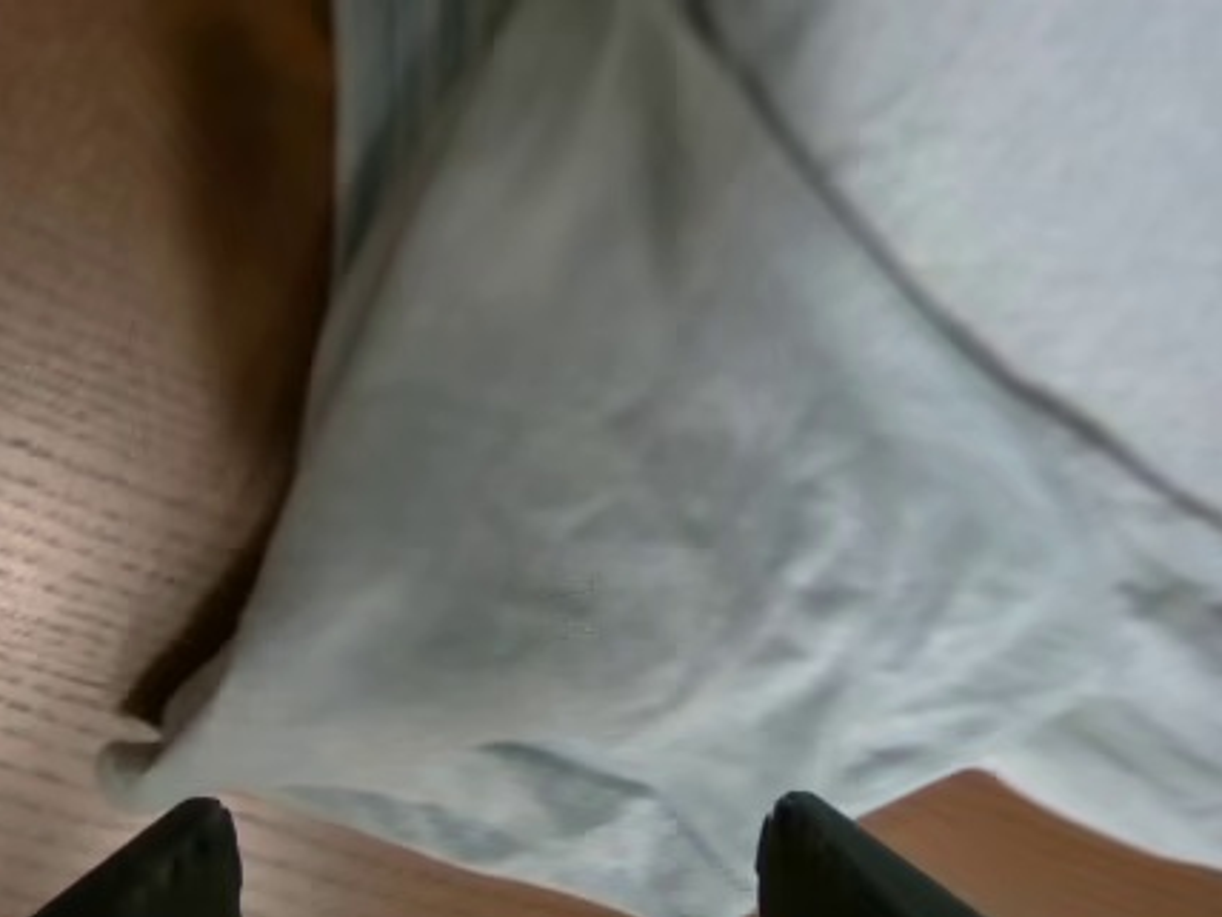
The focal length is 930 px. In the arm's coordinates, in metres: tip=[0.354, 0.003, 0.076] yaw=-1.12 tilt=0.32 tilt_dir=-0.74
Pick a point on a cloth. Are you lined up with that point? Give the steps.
Cloth: at (726, 552)
Going straight down, the gripper lands at: (360, 545)
Gap right in the picture ≈ 0.077 m
Gap up in the picture ≈ -0.008 m
Picture right, in the arm's axes = (cos(yaw), sin(yaw)) = (cos(-1.12), sin(-1.12)) = (0.436, -0.900)
Picture up, in the arm's axes = (-sin(yaw), cos(yaw)) = (0.900, 0.436)
Move = gap right × picture right + gap up × picture up = 0.077 × (0.436, -0.900) + (-0.008) × (0.900, 0.436) = (0.026, -0.073) m
Target = tip + move = (0.354, 0.003) + (0.026, -0.073) = (0.380, -0.070) m
Length of the move = √(0.026² + (-0.073)²) = 0.077 m
Lined up (within 0.02 m)? 0.077 ≥ 0.02, so no
